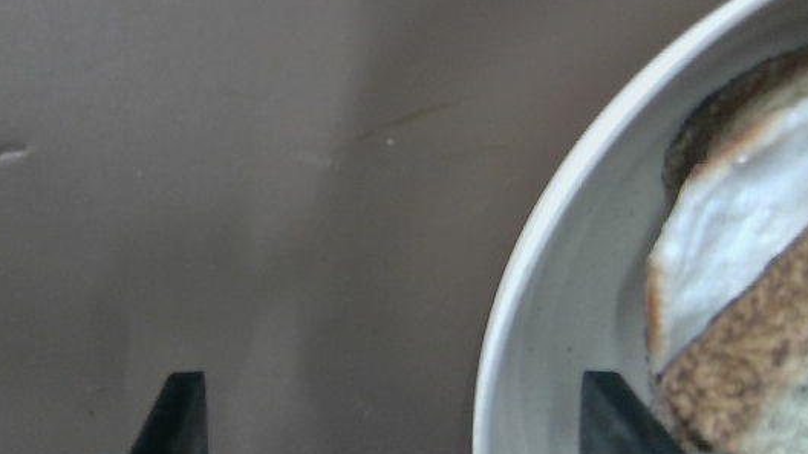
how far left or right do the fingers have to go to be in line with the plate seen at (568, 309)
Answer: 1.7 inches to the right.
In the eye-in-hand camera, how far vertically is the plate from the gripper's approach line?
Answer: 0.7 inches up.
How far from the tips of my gripper is the bread seen at (732, 288)?
Answer: 3.0 inches.
remaining fingertip advance to the plate?
Answer: 0.4 inches.
